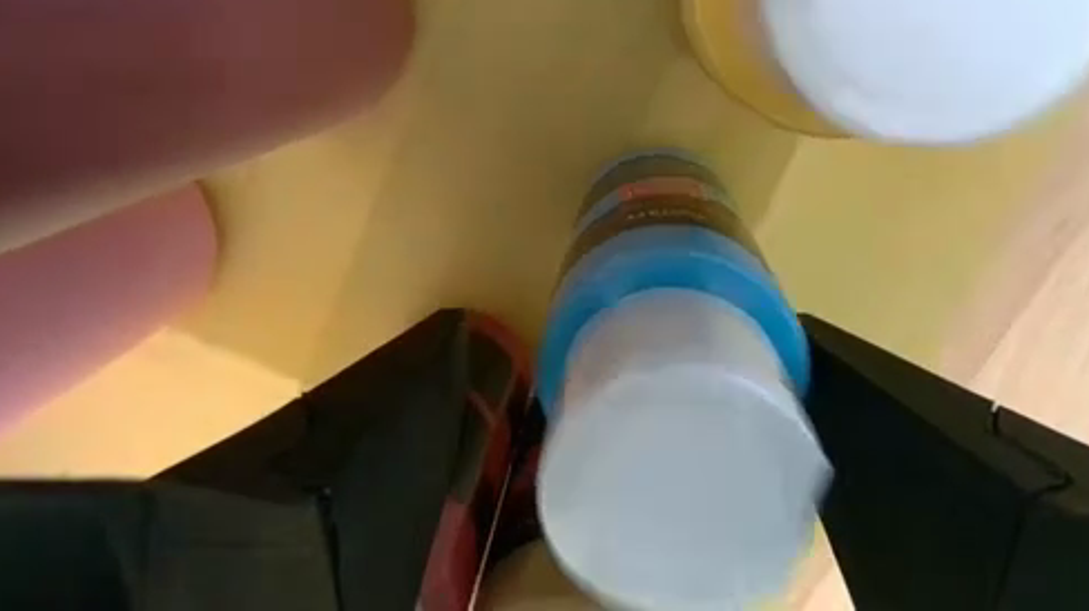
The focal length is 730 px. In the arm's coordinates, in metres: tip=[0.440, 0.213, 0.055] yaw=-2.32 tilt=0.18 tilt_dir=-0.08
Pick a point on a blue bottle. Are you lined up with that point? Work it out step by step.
Blue bottle: at (670, 364)
Where the gripper would land: (620, 342)
Offset right in the picture ~ 0.006 m
Offset up in the picture ~ 0.016 m (as if seen from straight overhead; perspective puts the point's pixel below the landing spot)
Picture right, in the arm's axes = (cos(yaw), sin(yaw)) = (cos(-2.32), sin(-2.32)) = (-0.681, -0.732)
Picture up, in the arm's axes = (-sin(yaw), cos(yaw)) = (0.732, -0.681)
Move = offset right * picture right + offset up * picture up = 0.006 * (-0.681, -0.732) + 0.016 * (0.732, -0.681) = (0.008, -0.015) m
New position = tip + move = (0.440, 0.213) + (0.008, -0.015) = (0.448, 0.198) m
Distance to move = sqrt(0.008**2 + (-0.015)**2) = 0.017 m
Lined up (within 0.02 m)? 0.017 < 0.02, so yes
